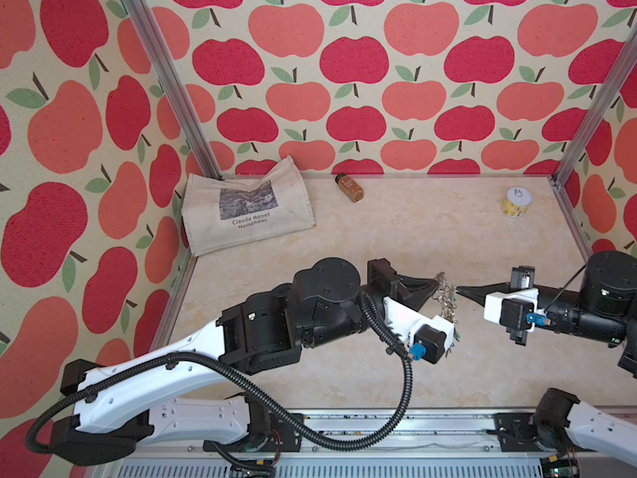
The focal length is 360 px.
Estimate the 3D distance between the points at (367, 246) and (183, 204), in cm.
54.3
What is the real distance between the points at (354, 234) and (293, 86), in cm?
47.0
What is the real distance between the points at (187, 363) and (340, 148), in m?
0.89
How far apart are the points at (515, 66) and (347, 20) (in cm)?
47.4
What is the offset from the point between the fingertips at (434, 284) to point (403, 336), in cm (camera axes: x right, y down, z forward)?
-5.8, 4.0, -11.0
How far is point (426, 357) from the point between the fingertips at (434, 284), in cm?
14.4
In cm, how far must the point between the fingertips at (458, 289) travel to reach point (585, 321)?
16.5
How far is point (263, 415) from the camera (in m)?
0.67
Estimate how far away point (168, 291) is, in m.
1.01
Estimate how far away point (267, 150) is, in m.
1.21
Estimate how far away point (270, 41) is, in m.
0.94
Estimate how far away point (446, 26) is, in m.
0.92
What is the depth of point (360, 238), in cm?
107.7
